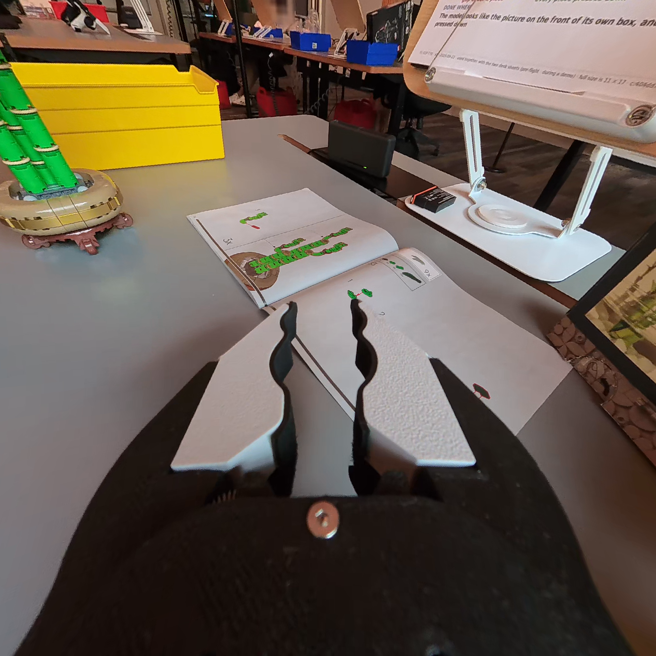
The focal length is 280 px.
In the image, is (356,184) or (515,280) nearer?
(515,280)

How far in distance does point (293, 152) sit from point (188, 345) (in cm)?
47.7

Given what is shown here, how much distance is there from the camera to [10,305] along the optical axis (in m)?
0.23

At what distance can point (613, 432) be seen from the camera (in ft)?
0.59

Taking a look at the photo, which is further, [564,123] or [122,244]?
[122,244]

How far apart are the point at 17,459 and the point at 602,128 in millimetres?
431

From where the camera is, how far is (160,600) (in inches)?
1.62

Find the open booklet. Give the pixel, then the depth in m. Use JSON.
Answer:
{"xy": [319, 255], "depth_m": 0.283}

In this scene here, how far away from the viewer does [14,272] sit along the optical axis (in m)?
0.26

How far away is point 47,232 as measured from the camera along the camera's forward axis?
0.25 meters

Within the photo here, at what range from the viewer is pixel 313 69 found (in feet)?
7.92

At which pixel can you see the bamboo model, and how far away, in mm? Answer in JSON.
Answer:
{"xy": [39, 184], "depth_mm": 246}

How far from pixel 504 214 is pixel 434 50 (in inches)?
7.92

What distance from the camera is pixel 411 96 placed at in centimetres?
235.9

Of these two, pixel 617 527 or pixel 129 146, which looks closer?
pixel 617 527

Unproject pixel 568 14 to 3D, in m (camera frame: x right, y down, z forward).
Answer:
(0.186, -0.243, 0.213)

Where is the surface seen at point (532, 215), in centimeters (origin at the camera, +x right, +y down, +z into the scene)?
(28.4, -15.6, 38.2)

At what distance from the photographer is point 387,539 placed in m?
0.05

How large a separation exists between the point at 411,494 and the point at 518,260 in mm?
327
